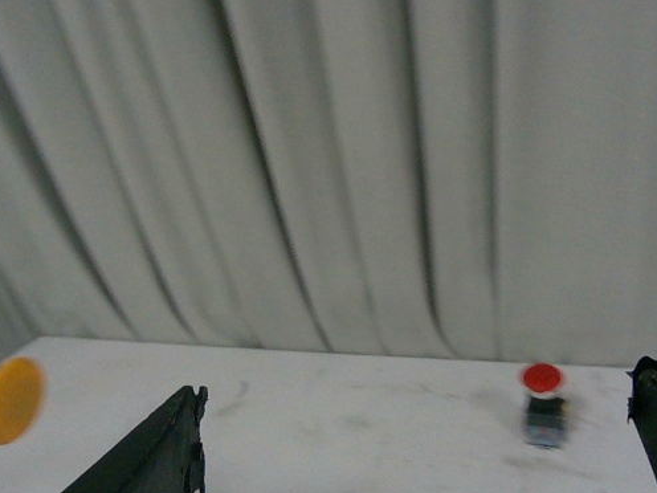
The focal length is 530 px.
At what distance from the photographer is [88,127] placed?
674 millimetres

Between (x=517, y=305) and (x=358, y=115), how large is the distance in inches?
10.28

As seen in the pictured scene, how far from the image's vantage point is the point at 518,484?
459 mm

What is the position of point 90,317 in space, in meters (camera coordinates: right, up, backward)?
(-0.393, -0.118, -0.883)

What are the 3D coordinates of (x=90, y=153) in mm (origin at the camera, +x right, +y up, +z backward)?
(-303, 119, -689)

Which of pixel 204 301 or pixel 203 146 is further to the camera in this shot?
pixel 204 301

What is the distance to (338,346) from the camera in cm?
70.1

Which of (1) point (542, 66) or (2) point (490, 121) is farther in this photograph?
(2) point (490, 121)

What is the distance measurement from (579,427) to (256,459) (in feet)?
1.107

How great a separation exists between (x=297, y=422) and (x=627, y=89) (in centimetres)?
47.1

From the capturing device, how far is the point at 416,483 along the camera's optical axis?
488mm

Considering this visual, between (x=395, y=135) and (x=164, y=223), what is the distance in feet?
1.131

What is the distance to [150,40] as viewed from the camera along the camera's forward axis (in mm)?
555

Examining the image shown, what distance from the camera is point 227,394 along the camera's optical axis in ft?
2.245

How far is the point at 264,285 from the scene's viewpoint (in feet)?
2.245

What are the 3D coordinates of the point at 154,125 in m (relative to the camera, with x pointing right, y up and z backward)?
(-0.199, 0.138, -0.617)

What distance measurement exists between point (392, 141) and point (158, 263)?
15.89 inches

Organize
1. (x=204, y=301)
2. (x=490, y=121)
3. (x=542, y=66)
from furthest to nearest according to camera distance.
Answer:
(x=204, y=301), (x=490, y=121), (x=542, y=66)

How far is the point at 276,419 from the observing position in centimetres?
61.9

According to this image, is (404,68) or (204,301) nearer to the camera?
(404,68)

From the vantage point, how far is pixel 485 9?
17.22 inches

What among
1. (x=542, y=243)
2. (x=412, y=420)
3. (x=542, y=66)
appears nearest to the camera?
(x=542, y=66)

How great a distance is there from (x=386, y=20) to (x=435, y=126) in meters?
0.102
